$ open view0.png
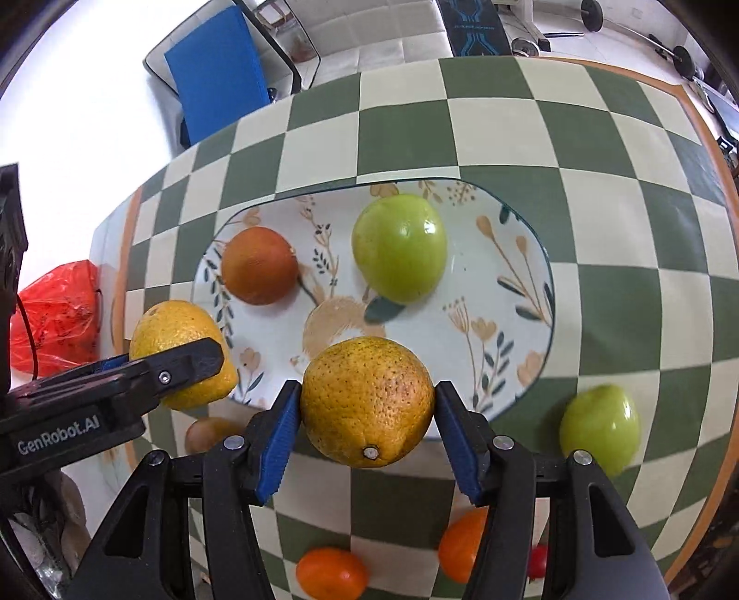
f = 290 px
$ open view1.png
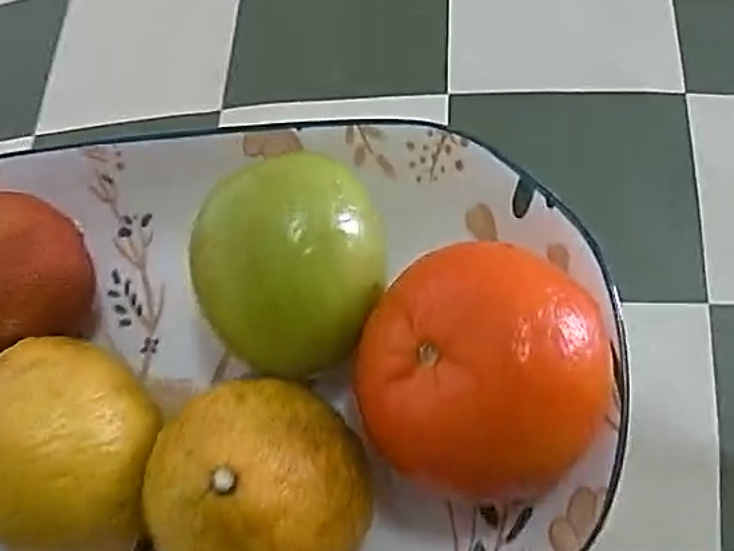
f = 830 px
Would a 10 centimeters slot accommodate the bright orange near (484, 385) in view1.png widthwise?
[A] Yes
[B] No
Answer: A
